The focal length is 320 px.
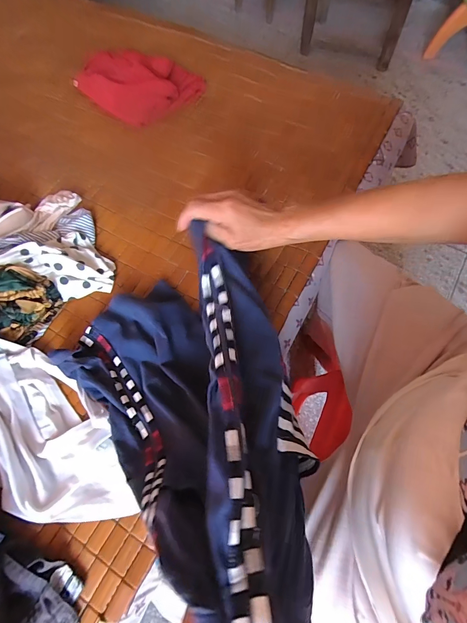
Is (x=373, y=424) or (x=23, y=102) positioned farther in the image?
(x=23, y=102)

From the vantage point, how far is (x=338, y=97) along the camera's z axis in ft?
2.32

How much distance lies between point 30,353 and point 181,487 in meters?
0.34

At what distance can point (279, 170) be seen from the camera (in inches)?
25.42

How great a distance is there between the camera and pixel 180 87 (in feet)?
2.38

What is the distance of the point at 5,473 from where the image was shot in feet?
1.39

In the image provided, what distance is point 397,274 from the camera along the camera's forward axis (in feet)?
1.67

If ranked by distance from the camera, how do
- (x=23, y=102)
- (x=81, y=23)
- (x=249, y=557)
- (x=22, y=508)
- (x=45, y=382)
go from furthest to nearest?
(x=81, y=23)
(x=23, y=102)
(x=45, y=382)
(x=22, y=508)
(x=249, y=557)

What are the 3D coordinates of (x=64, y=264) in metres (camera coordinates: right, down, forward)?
(-0.286, -0.079, 0.540)

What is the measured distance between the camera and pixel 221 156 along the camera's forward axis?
2.216 feet

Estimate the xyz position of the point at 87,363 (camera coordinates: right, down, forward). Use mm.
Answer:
(-216, 76, 471)

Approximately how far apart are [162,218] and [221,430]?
477 millimetres

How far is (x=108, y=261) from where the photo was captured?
56.9 centimetres

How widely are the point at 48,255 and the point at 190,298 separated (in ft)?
0.81

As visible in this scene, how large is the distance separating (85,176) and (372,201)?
0.58 m

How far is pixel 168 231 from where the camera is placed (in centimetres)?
60.4

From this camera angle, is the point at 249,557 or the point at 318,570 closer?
the point at 249,557

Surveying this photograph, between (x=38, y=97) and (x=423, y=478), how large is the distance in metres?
1.04

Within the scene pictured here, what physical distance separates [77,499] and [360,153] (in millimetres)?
764

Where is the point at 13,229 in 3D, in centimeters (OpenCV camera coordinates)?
(-39.6, -14.6, 57.3)

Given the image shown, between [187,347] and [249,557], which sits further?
[187,347]

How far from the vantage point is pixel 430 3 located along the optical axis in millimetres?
1445

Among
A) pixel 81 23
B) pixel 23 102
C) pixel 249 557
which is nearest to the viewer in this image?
pixel 249 557
